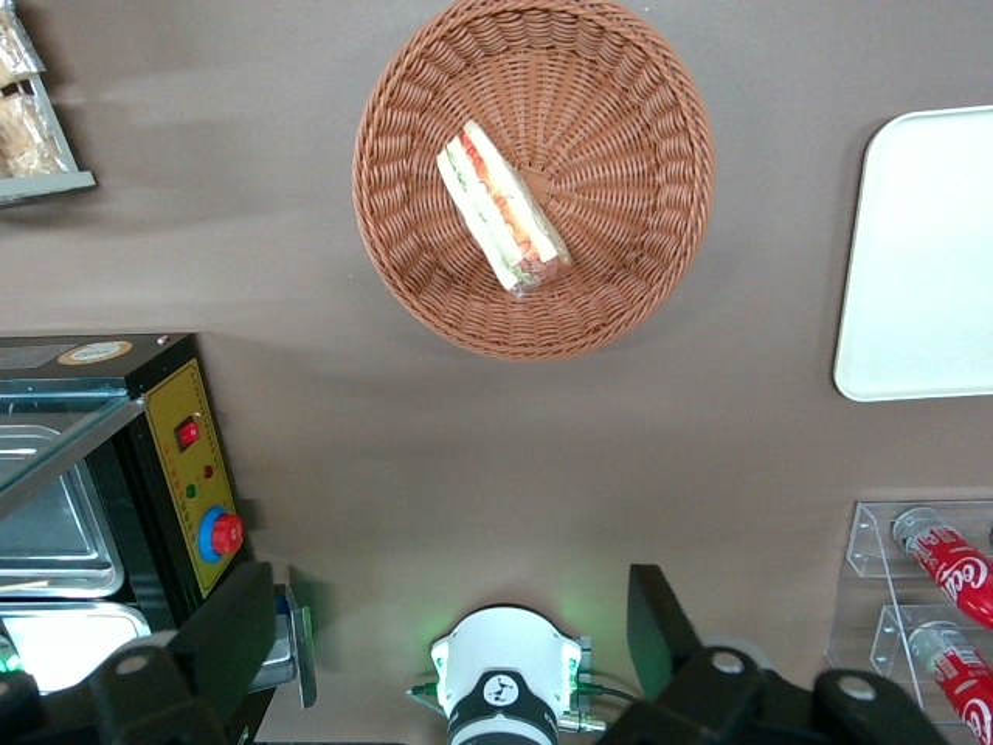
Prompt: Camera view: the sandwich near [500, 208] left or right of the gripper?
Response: right

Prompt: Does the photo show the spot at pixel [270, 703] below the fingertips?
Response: yes

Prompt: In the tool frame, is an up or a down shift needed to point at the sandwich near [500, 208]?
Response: up

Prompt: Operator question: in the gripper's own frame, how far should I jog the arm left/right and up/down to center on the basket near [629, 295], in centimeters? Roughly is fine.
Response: right: 13 / up: 6

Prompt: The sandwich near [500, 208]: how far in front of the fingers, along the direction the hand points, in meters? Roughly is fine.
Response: 0.32

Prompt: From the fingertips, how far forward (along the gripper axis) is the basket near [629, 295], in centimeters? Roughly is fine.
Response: 39

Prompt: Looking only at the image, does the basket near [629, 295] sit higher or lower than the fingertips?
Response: higher

